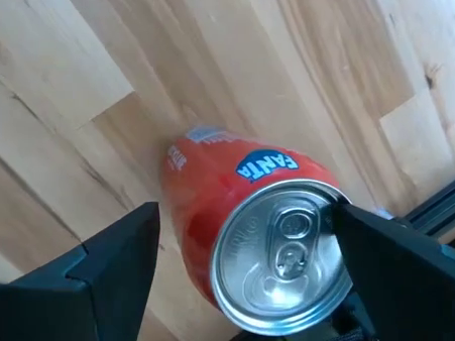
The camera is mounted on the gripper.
To point right at the red can at (250, 194), I need to shift 0.2 cm to the left and 1.2 cm up.
